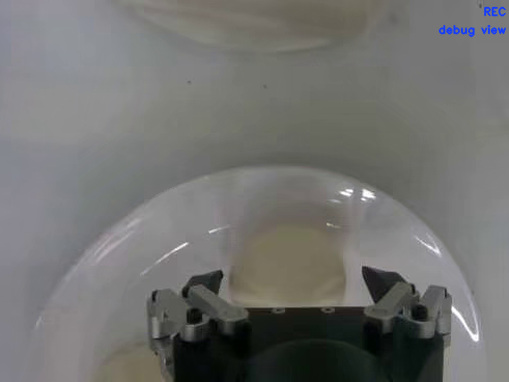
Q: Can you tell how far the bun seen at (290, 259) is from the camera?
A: ~9.1 inches
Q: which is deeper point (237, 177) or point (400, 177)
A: Point (400, 177)
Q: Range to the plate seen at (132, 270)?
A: ~8.8 inches
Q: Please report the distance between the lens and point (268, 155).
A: ~9.6 inches
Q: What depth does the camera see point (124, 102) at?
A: ~9.3 inches
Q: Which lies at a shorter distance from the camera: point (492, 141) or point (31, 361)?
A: Point (31, 361)
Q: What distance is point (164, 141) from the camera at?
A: ~9.4 inches
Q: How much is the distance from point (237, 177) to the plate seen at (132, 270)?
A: ~3.5 inches
